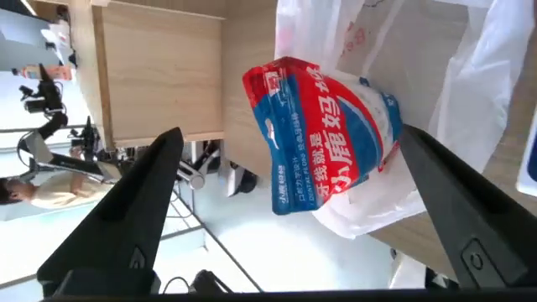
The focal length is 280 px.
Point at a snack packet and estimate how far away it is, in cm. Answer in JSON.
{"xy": [329, 122], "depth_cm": 27.3}
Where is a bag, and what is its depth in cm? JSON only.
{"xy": [437, 50], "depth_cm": 26.6}
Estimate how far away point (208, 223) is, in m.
2.89
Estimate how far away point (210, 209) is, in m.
2.82
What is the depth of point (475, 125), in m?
0.23
